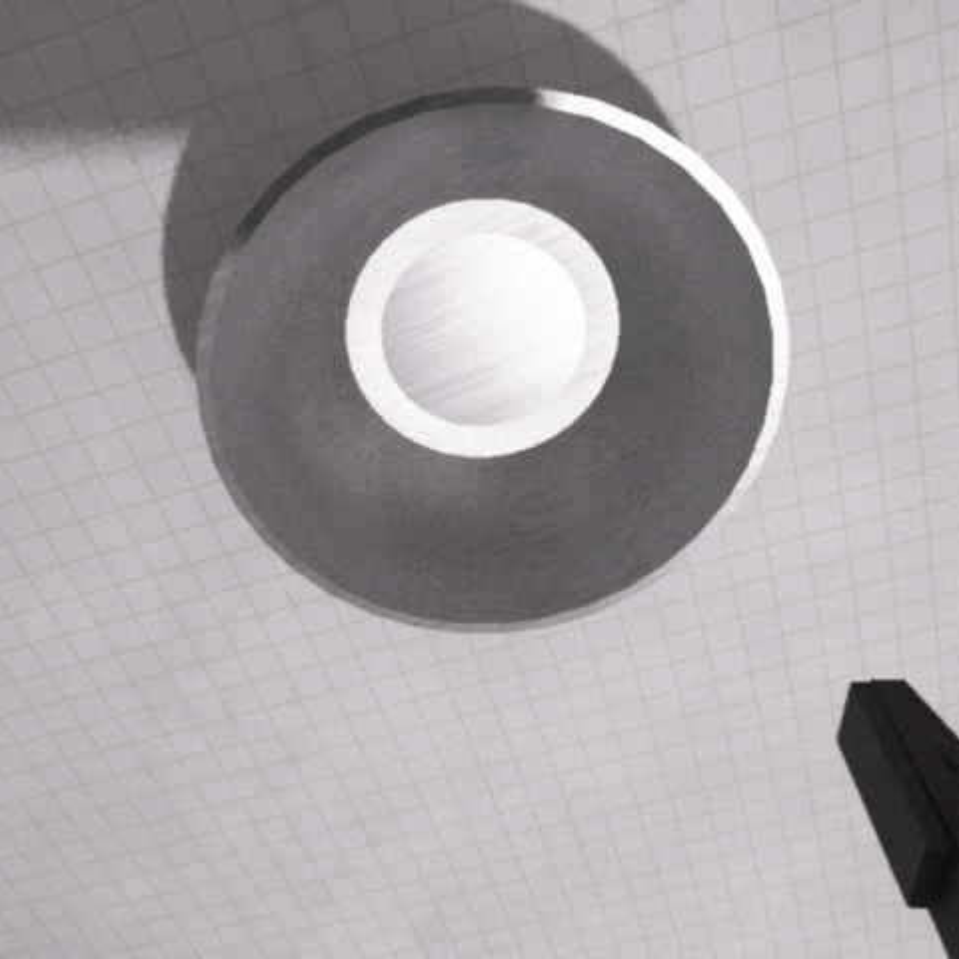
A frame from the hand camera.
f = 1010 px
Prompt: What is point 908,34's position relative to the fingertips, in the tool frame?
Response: Go 0.105 meters right, 0.061 meters up and 0.153 meters forward.

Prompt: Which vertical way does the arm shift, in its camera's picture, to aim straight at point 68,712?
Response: Move the hand down.

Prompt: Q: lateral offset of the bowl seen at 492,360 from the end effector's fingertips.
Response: About 0.014 meters right.

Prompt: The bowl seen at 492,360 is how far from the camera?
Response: 0.256 meters, roughly.

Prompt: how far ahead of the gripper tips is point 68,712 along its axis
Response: Still 0.139 meters.

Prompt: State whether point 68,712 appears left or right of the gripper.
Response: That's left.

